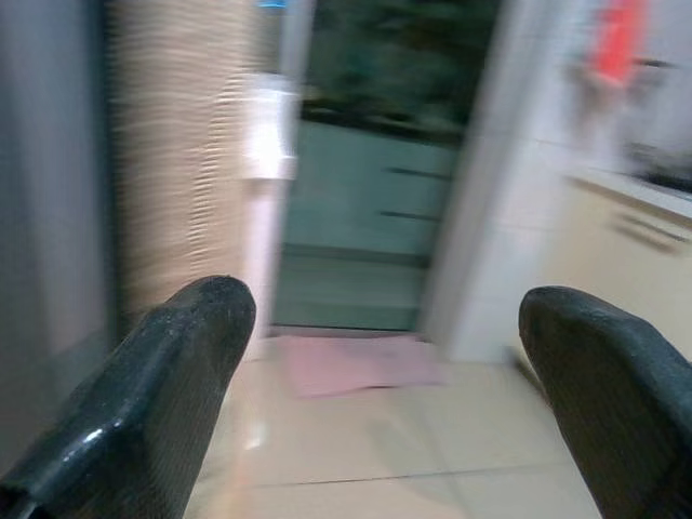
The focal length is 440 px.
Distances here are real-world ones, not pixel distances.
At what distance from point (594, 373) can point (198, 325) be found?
0.221ft

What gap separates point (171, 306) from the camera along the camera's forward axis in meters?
0.079

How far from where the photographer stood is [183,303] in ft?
0.262

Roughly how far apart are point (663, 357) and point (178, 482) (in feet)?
0.248

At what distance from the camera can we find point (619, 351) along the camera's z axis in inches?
2.65

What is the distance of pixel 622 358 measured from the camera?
67mm

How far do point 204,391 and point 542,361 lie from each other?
6.7cm

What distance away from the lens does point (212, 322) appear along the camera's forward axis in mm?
79

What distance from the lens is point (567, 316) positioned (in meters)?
0.081

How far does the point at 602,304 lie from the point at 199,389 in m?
0.073

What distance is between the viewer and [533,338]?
0.096 m

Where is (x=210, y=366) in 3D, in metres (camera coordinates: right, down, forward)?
(-0.025, 0.018, 0.077)

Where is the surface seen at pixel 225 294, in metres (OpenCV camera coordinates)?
(-0.025, 0.006, 0.088)

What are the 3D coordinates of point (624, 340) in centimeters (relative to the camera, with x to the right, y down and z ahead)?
(4.2, 1.2, 6.7)

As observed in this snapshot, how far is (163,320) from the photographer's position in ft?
0.239

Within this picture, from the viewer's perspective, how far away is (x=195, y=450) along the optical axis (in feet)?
0.244
